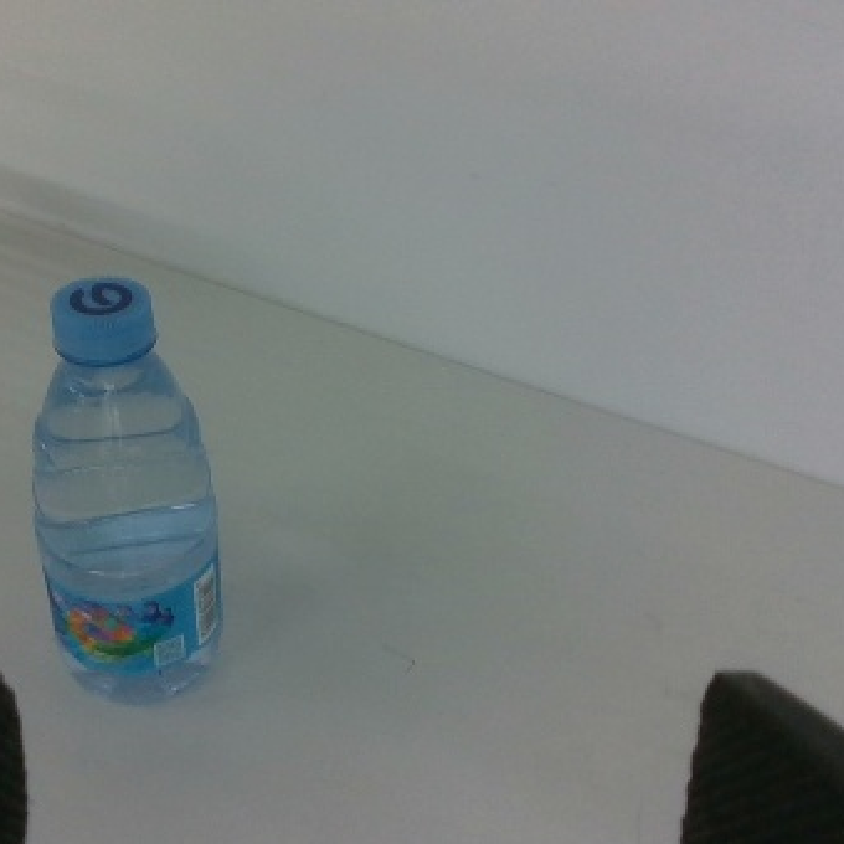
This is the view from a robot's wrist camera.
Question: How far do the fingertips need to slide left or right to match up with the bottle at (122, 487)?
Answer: left 7 cm

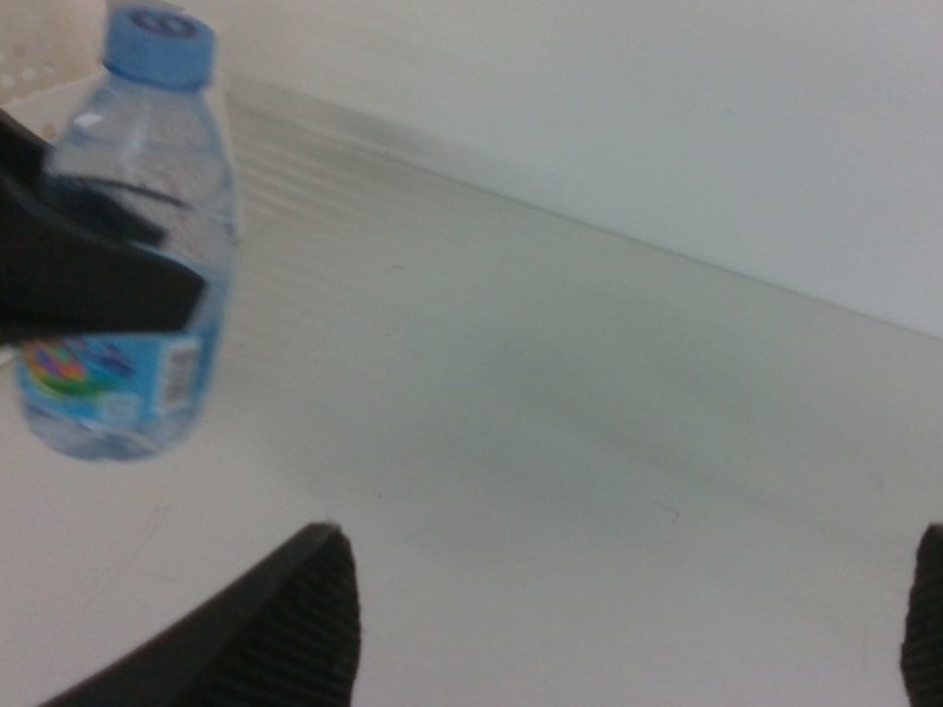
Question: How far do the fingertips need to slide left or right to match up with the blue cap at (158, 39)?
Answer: left 13 cm

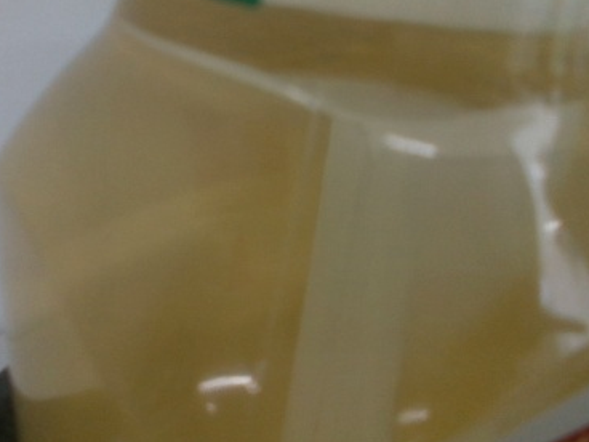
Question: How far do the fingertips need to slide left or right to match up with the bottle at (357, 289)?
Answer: right 3 cm

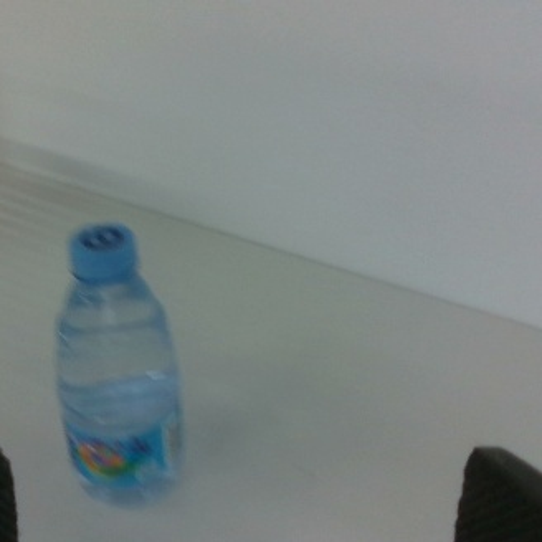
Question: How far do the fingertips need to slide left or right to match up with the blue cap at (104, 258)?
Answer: left 5 cm

